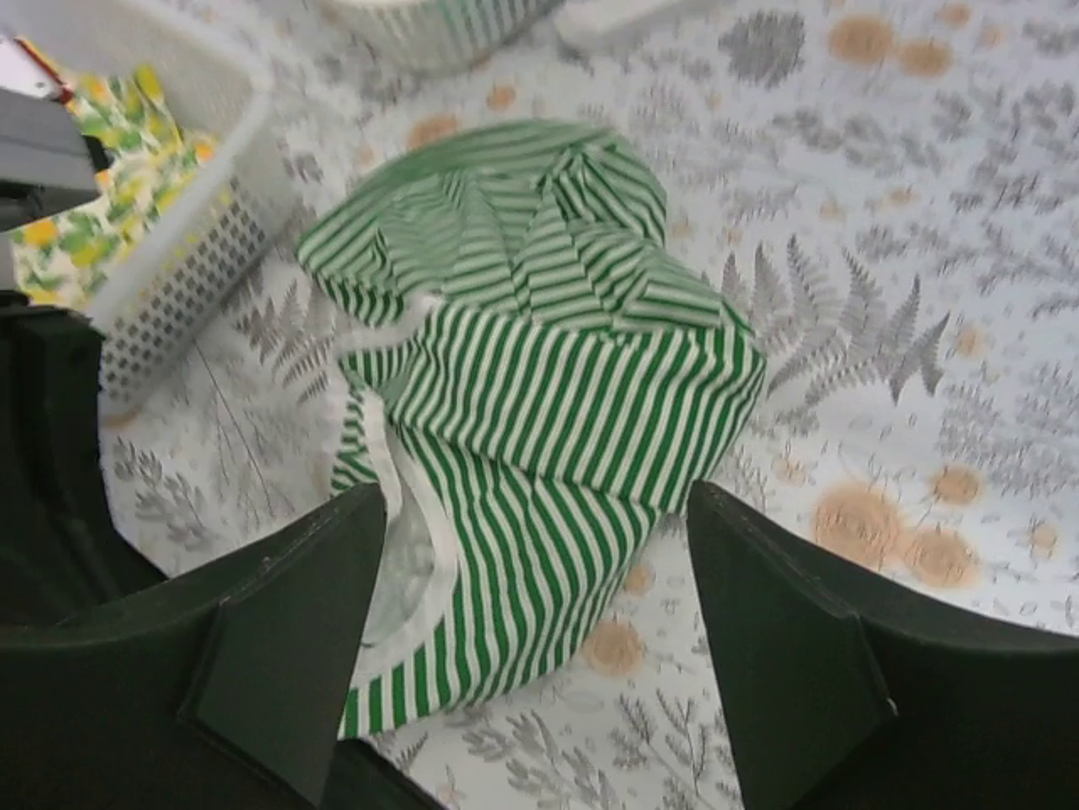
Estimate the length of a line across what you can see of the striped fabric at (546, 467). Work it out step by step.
True size ≈ 31.5 cm
Endpoints: (515, 125), (565, 661)
Apparent size = √((565 − 515)² + (661 − 125)²) = 538 px
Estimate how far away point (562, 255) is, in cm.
36.0
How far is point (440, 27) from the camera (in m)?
0.421
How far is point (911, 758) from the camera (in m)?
0.062
